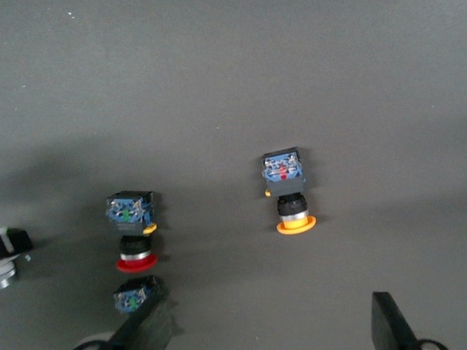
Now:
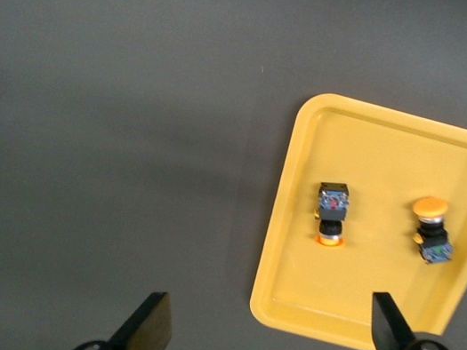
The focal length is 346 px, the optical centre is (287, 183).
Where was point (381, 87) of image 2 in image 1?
out of view
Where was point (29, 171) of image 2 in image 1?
[246, 291]
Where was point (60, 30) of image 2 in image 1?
[247, 110]
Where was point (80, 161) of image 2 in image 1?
[305, 254]
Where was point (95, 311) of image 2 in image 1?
out of view
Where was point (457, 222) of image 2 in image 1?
out of view
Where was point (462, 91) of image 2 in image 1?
out of view
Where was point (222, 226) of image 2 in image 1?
out of view
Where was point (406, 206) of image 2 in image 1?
out of view
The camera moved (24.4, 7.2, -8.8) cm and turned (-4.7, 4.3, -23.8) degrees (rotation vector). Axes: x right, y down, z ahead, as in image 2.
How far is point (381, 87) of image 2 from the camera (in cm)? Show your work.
Same point in image 1: out of view, so can't triangulate
Estimated depth ≈ 39.4 cm
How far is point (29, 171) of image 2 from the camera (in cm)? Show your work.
Same point in image 1: (246, 291)
Lens distortion: small
Corrected for the turn = (246, 291) rotated by (4.7, -4.3, 23.8) degrees = (187, 232)
Disparity in x = 187 − 29 = 158 px
Pixels from centre = 187 − 287 = -100 px
Depth = (focal length × move right − pixels from centre × move ahead) ÷ disparity = (346 × 24.4 − (-100) × (-8.8)) ÷ 158 = (8442.4 − 880) ÷ 158 = 7562.4 ÷ 158 = 47.9 cm
